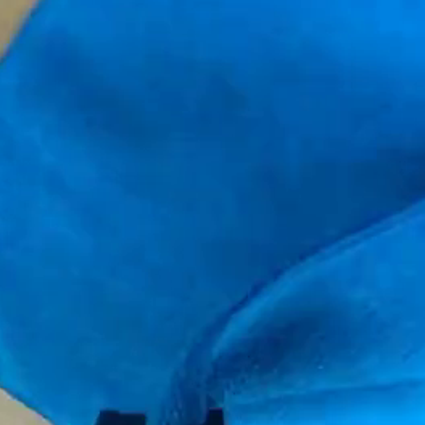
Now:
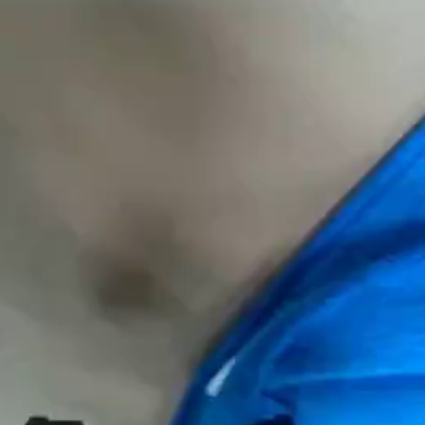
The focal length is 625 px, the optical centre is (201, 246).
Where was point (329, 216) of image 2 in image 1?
out of view
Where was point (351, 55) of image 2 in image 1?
out of view
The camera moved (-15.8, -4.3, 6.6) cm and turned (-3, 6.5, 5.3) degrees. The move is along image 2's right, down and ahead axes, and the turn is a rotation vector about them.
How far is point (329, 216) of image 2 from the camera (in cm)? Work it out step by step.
In image 1: out of view, so can't triangulate
Depth by eye ~ 16.1 cm
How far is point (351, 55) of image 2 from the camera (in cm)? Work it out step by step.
In image 1: out of view, so can't triangulate
Depth by eye ~ 14.3 cm
